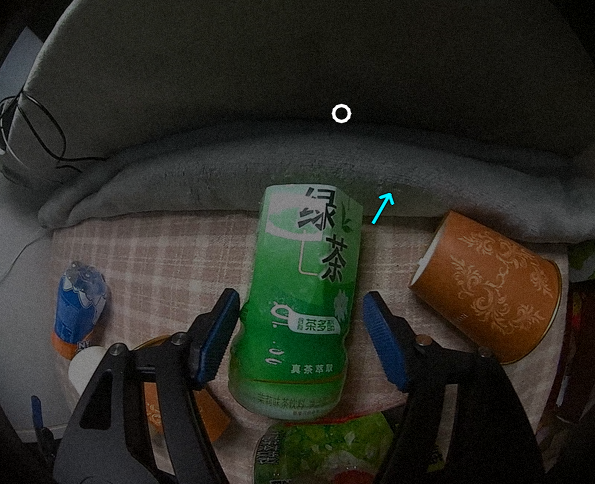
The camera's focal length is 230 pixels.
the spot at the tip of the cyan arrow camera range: 11.8 centimeters
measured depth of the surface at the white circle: 12.7 centimeters
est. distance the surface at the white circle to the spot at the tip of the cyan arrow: 6.0 centimeters
